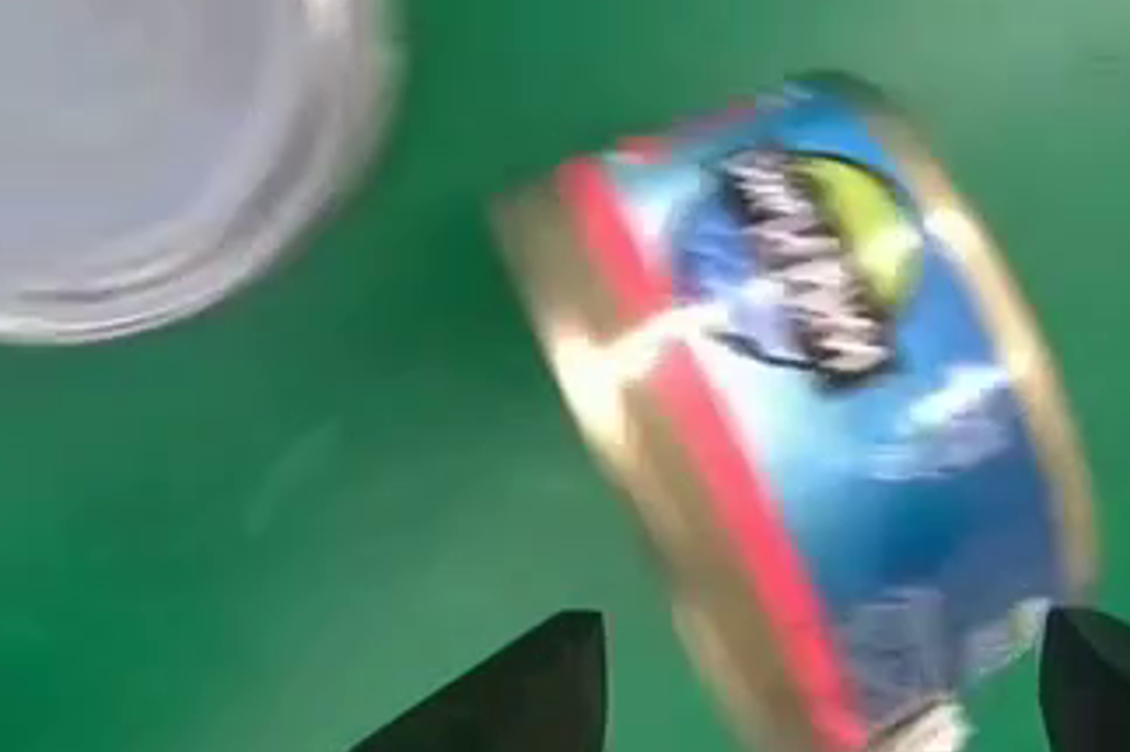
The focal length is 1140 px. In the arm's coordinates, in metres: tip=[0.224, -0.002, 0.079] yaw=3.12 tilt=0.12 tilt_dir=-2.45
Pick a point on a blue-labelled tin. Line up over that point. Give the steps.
Blue-labelled tin: at (799, 428)
Where the gripper would land: (840, 665)
Offset right in the image ≈ -0.006 m
Offset up in the image ≈ 0.025 m
Image right, in the arm's axes = (cos(yaw), sin(yaw)) = (cos(3.12), sin(3.12)) = (-1.000, 0.022)
Image up, in the arm's axes = (-sin(yaw), cos(yaw)) = (-0.022, -1.000)
Move = offset right · image right + offset up · image up = -0.006 · (-1.000, 0.022) + 0.025 · (-0.022, -1.000) = (0.005, -0.025) m
Goal = tip + move = (0.224, -0.002) + (0.005, -0.025) = (0.229, -0.027) m
Length of the move = √(0.005² + (-0.025)²) = 0.025 m
Lined up to begin with (within 0.02 m)? 0.025 ≥ 0.02, so no
